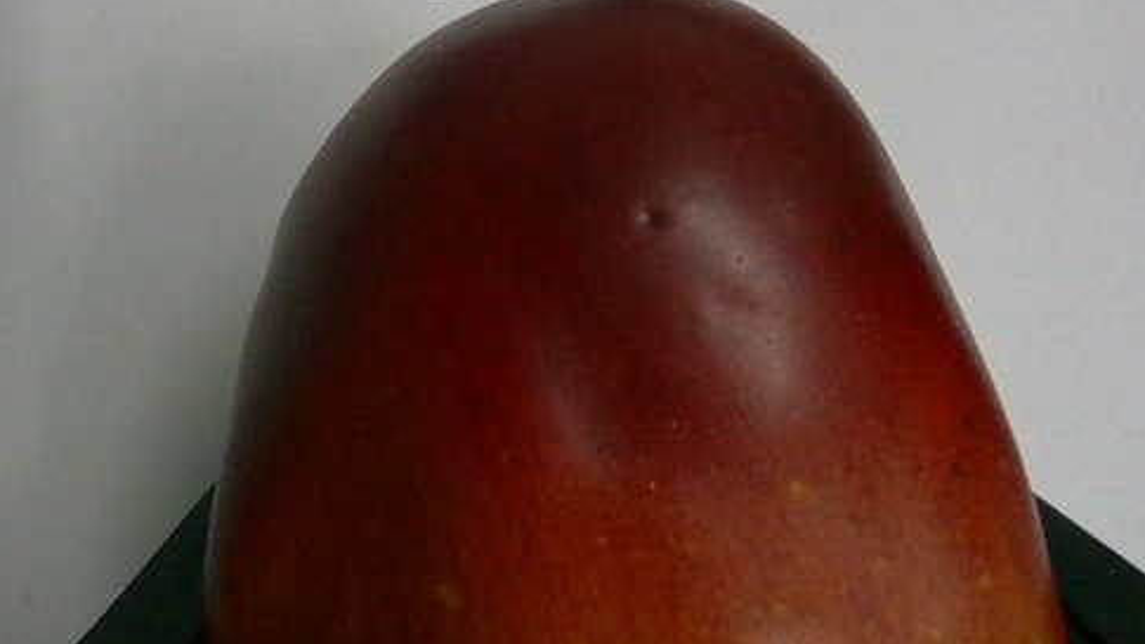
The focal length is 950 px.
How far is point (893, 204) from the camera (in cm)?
7.4
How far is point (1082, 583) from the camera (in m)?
0.07
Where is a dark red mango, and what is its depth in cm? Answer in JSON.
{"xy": [622, 444], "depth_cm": 6.0}
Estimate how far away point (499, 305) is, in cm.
6.4
